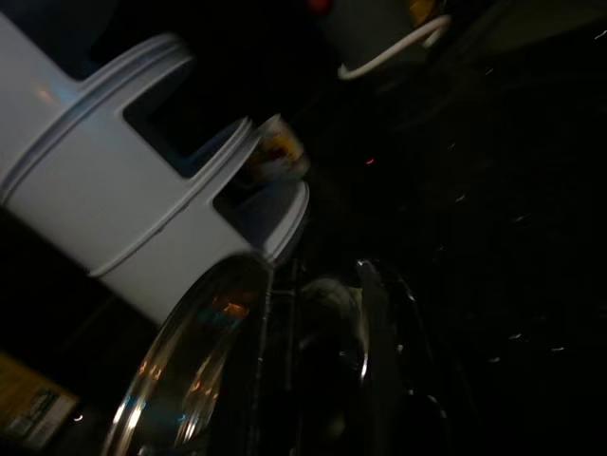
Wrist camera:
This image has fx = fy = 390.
What's the 3D distance the spot at (40, 214) to the spot at (303, 159)?
A) 30.1 cm B) 17.6 cm
Answer: A) 30.1 cm
Depth reading at the spot at (85, 127)?
A) 58.7 cm B) 14.7 cm C) 29.4 cm D) 7.4 cm
Answer: C) 29.4 cm
Estimate the distance between the camera and the spot at (105, 90).
A) 29.8 cm B) 19.8 cm
Answer: A) 29.8 cm
Say which is nearer to the lens: the spot at (303, 159) or the spot at (37, 164).
A) the spot at (303, 159) B) the spot at (37, 164)
Answer: B) the spot at (37, 164)
Guess how far the spot at (39, 171) is from the lens.
A) 29.8 cm B) 15.1 cm C) 58.9 cm D) 116.6 cm
Answer: A) 29.8 cm
How far does the camera sit from the spot at (6, 89)?
A) 46.7 cm B) 16.1 cm C) 9.5 cm D) 27.4 cm
Answer: D) 27.4 cm
